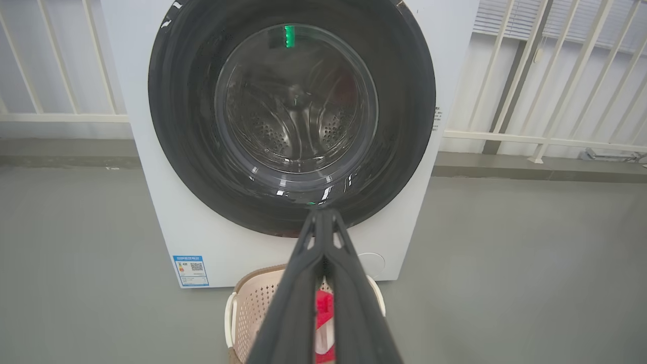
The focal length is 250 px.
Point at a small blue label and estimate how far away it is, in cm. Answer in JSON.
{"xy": [189, 264], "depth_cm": 57.0}
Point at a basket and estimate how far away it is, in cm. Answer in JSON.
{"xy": [248, 302], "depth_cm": 51.3}
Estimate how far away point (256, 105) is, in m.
0.462
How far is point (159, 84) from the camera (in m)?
0.360
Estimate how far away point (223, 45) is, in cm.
36.7
